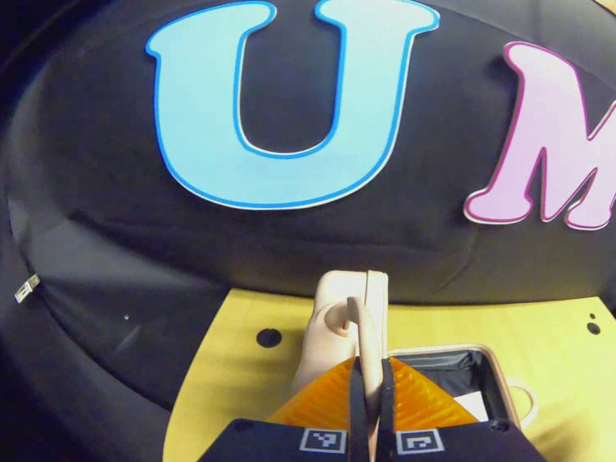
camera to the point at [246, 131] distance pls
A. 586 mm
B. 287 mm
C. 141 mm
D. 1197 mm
B.
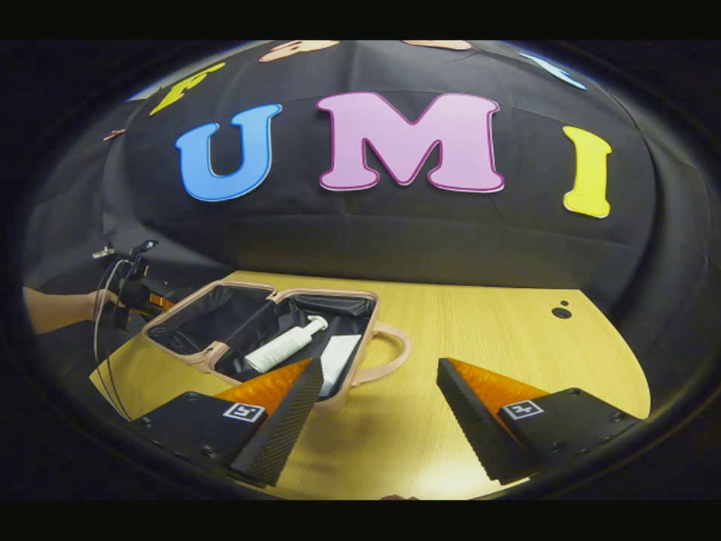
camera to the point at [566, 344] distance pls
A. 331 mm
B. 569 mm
A.
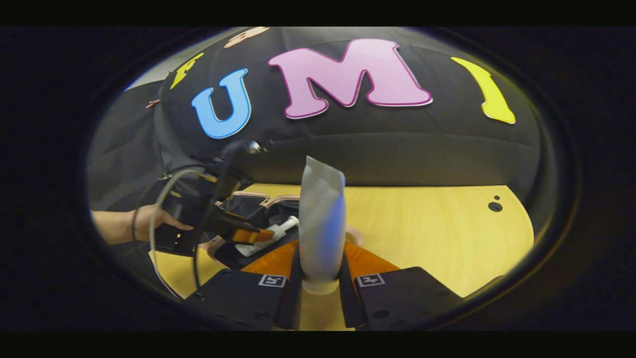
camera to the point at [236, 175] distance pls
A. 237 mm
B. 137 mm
A.
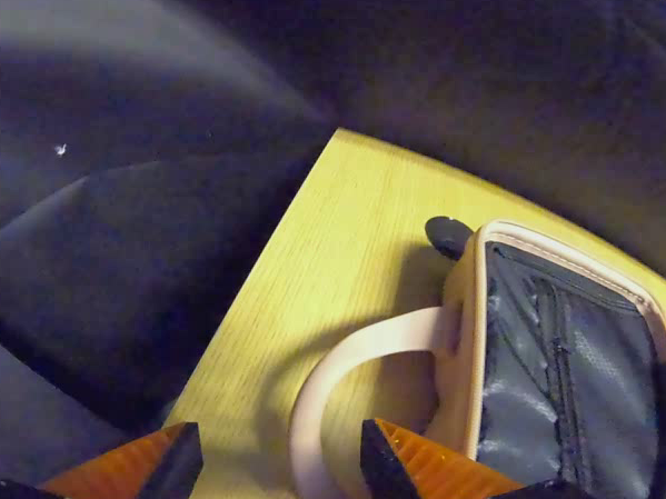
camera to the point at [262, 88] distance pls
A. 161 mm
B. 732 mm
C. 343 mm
C.
